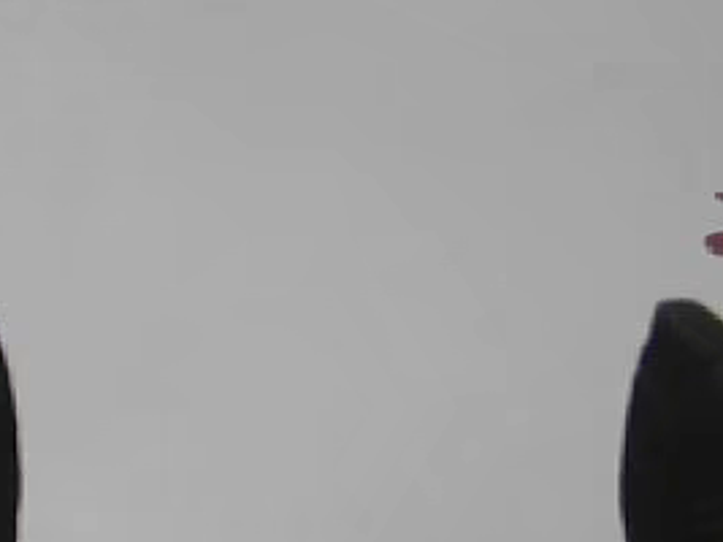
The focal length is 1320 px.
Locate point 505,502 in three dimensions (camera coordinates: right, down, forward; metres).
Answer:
(0.037, 0.059, 0.352)

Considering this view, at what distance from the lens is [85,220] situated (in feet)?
1.322

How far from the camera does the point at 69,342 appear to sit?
0.380 meters

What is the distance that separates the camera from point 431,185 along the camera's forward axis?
16.03 inches

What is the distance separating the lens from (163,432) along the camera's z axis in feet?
1.197

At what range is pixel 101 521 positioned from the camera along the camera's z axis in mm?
351

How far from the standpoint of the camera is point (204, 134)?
1.378ft

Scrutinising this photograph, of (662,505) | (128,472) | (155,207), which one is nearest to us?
(662,505)

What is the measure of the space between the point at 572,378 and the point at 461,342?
32 mm

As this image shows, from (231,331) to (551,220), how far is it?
10.1 centimetres

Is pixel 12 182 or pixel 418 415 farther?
pixel 12 182

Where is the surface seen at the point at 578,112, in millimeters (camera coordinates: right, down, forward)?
(69, -50, 421)

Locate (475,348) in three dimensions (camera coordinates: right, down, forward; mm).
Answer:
(32, 21, 376)

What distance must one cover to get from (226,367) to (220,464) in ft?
0.096

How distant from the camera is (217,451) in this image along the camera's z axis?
1.186ft

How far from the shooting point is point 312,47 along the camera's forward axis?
440 millimetres

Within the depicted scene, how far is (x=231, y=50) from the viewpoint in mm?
440

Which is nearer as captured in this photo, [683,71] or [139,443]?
[139,443]

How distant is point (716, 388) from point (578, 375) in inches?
10.56

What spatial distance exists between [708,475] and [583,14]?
35.7 cm

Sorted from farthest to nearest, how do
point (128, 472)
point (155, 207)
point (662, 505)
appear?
point (155, 207)
point (128, 472)
point (662, 505)

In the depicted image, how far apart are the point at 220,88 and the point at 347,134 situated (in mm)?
46
